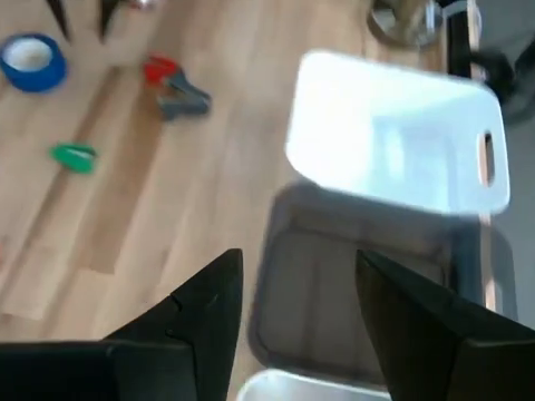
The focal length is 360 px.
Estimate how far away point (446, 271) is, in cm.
35.1
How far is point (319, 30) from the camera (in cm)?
46.5
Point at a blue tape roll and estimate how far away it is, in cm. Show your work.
Pixel: (31, 61)
Opposite edges: (16, 34), (47, 91)
Apparent size = √((47 − 16)² + (91 − 34)²) = 65 px
Actual size ≈ 6.6 cm
Depth = focal length × actual size ÷ apparent size = 360 × 6.6 ÷ 65 = 36.6 cm
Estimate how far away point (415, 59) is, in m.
0.463
